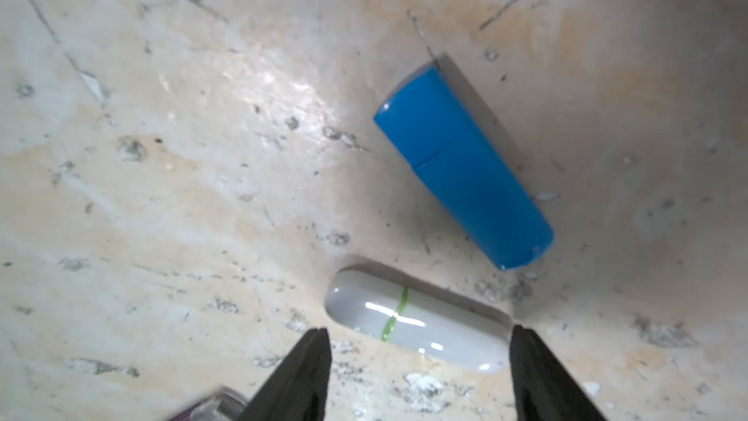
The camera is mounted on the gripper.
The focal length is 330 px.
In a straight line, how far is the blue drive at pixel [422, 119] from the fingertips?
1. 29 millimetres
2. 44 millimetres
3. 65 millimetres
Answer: 3
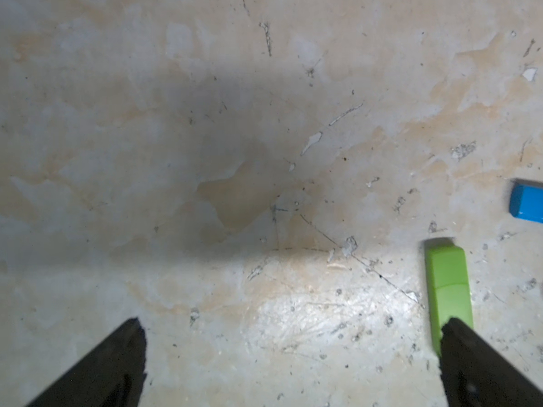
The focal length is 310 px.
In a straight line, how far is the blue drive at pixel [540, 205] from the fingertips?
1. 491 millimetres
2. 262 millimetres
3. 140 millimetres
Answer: 3
